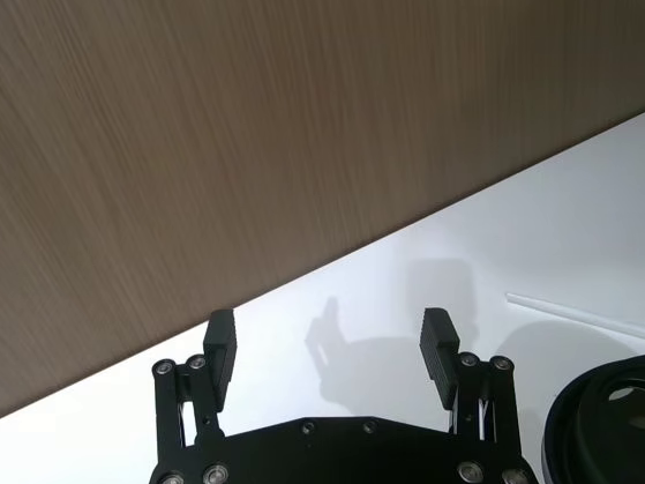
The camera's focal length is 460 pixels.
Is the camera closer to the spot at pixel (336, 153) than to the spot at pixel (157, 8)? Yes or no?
No
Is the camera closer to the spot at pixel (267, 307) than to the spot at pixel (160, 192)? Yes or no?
No
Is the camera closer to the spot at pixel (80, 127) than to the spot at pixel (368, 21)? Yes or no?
Yes
